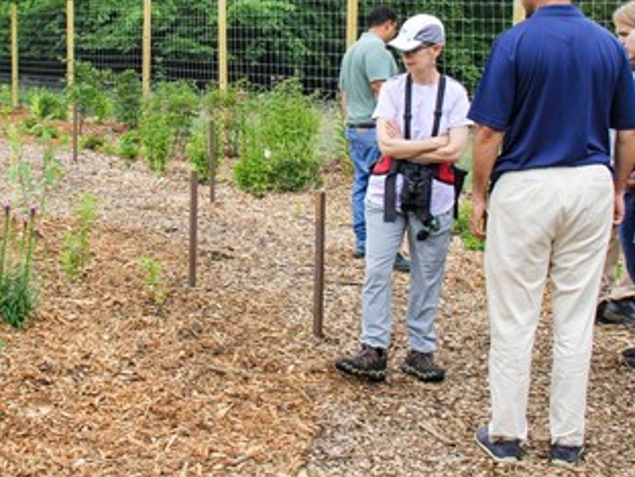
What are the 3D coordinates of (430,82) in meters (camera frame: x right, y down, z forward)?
(0.47, -0.65, 4.52)

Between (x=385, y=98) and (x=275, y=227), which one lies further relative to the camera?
(x=275, y=227)

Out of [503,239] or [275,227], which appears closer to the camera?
[503,239]

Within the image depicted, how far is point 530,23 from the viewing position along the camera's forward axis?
3.72 metres

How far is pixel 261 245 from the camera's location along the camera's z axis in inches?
289

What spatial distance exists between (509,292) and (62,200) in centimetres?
528

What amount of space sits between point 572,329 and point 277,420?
45.0 inches

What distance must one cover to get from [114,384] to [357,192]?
2.99 metres

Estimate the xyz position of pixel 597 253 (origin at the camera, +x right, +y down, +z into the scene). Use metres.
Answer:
(0.96, 0.05, 3.80)

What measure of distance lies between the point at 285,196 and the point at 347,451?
221 inches

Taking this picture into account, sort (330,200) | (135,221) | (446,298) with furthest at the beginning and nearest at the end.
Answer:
(330,200) > (135,221) > (446,298)

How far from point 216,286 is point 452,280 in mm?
1551

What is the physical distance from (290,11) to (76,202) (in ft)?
28.5

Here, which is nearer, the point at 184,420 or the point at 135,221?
the point at 184,420

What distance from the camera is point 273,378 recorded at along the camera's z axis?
15.2 ft

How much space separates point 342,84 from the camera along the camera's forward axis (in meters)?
6.97

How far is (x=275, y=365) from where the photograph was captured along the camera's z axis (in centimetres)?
479

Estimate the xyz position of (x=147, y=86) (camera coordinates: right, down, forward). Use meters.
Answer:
(-2.24, -2.00, 14.13)

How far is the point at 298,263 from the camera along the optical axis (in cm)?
685

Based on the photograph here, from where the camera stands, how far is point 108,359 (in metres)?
4.59

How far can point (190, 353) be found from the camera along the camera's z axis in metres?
4.82

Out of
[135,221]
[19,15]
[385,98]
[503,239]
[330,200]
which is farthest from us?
[19,15]

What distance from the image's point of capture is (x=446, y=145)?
4.44 meters
